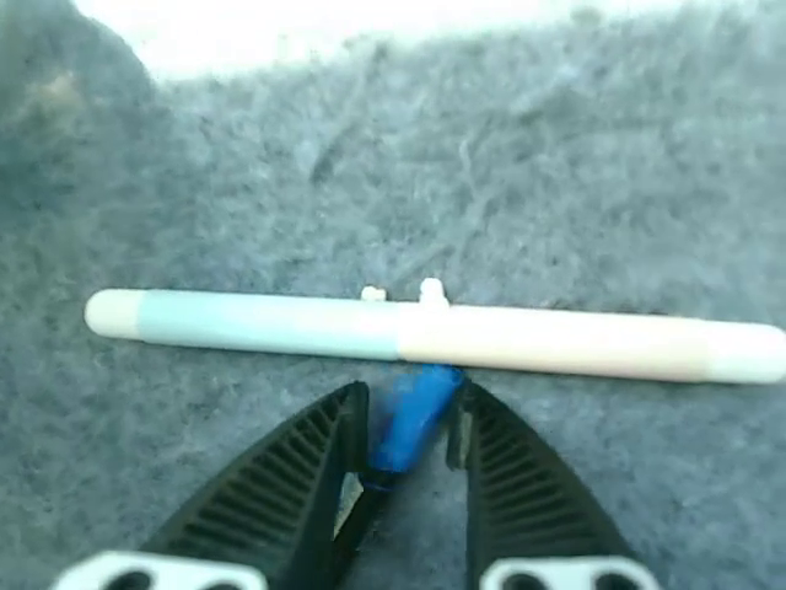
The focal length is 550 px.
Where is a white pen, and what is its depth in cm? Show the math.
Pixel: (426, 331)
Edge pixels: (434, 361), (439, 283)
Size in pixels = √((439 − 434)² + (361 − 283)²) = 78 px
Real size ≈ 1.6 cm
Distance from the camera = focal length × real size ÷ size in pixels = 550 × 1.6 ÷ 78 = 11.3 cm
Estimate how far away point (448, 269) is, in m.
0.117
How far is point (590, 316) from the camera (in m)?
0.108
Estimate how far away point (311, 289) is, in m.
0.124
